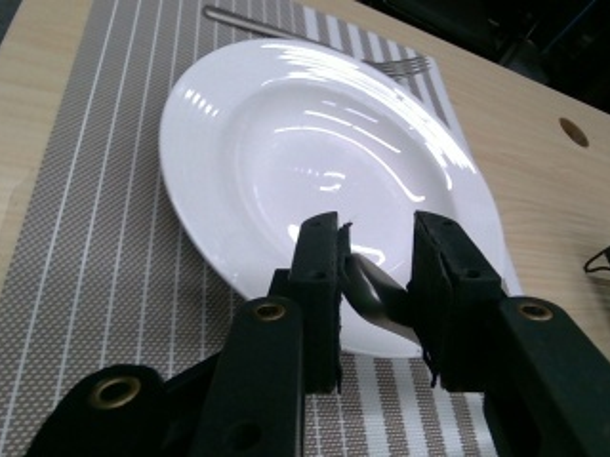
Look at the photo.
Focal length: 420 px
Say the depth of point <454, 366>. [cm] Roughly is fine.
8 cm.
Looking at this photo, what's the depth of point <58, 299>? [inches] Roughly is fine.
I'd say 7 in.
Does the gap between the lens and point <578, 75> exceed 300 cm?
nope
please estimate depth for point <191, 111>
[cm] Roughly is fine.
That's 21 cm.
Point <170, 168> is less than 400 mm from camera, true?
yep
